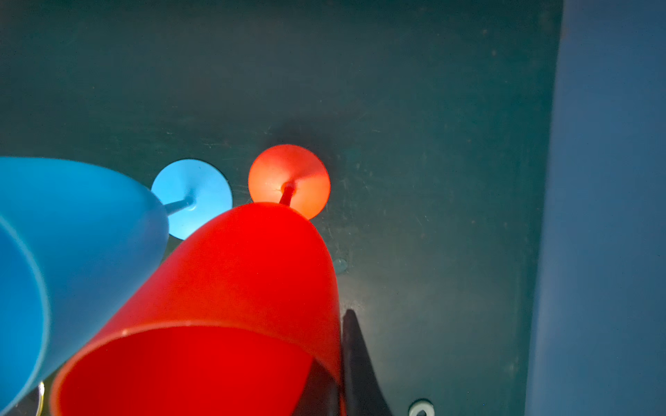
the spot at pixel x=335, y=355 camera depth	6 cm
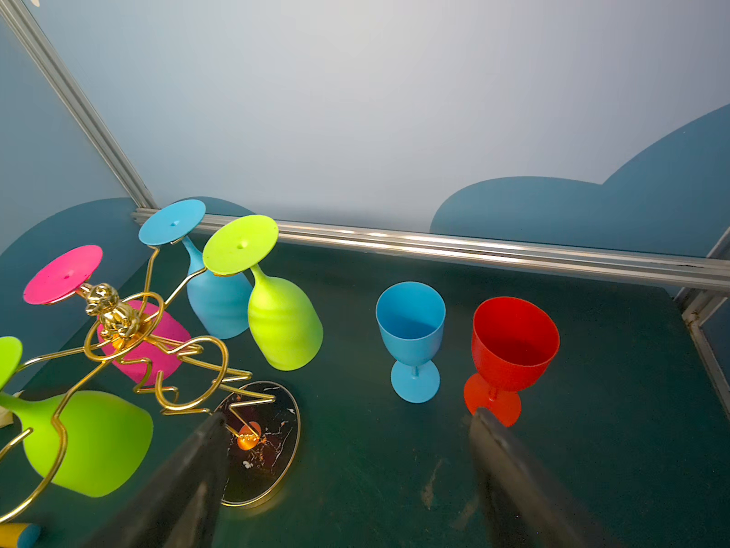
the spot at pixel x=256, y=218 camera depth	31 cm
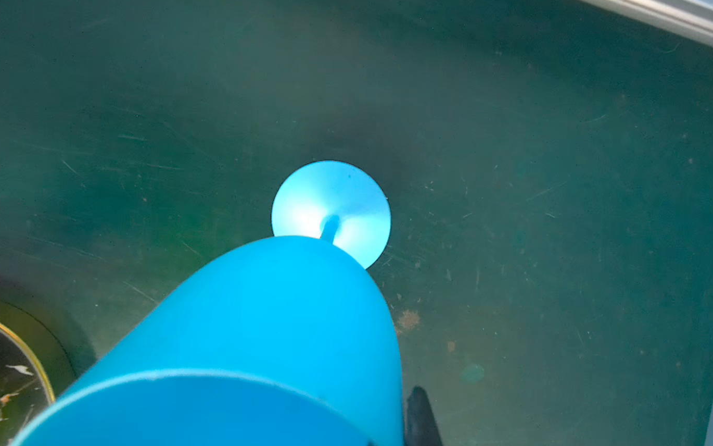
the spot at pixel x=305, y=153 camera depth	27 cm
